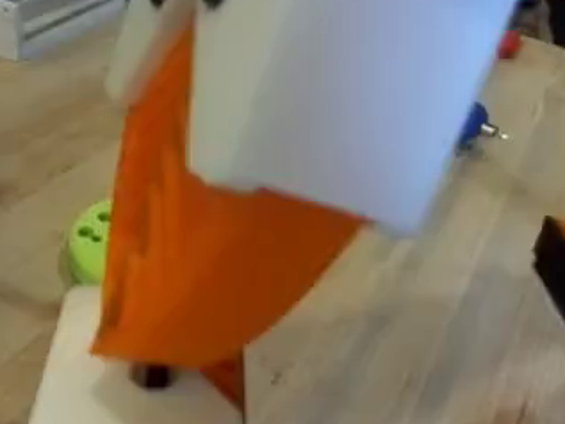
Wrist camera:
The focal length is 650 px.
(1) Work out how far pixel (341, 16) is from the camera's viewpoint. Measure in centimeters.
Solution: about 8.3 cm
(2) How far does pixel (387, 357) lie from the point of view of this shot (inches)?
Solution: about 15.2 in
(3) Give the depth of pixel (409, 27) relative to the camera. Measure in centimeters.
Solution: about 8.6 cm
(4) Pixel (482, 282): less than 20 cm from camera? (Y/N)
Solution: N
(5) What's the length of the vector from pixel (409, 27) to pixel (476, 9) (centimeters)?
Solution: about 1.0 cm
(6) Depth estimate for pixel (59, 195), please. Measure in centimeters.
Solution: about 44.1 cm
